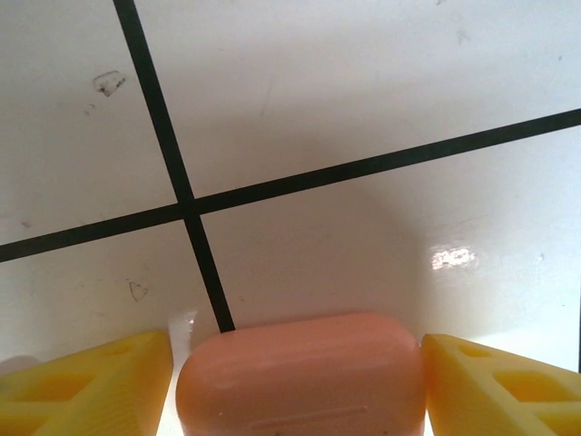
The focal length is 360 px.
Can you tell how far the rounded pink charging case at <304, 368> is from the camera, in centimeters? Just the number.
7.6
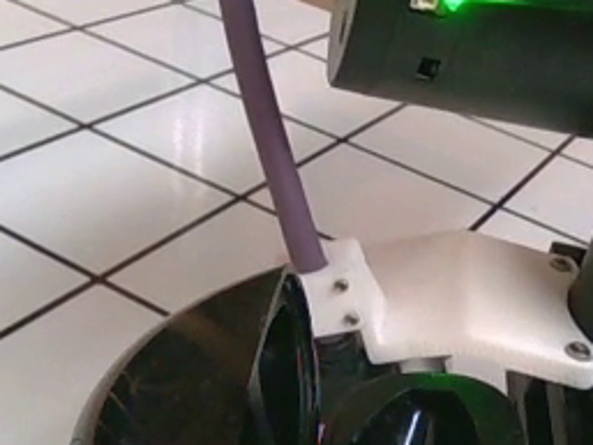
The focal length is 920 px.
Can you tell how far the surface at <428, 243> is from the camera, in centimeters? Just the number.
23.6
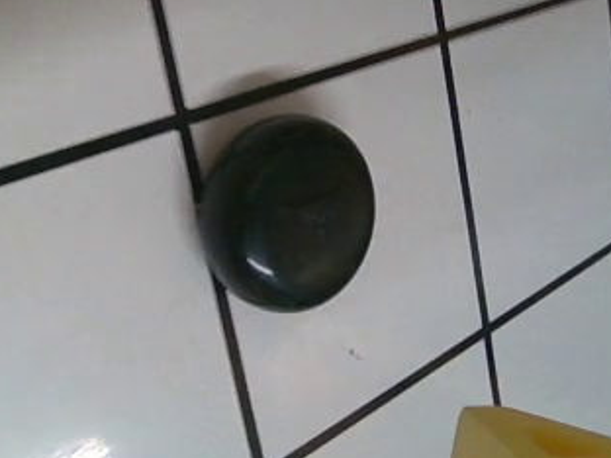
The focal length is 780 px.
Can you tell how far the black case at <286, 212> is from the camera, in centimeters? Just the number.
18.5
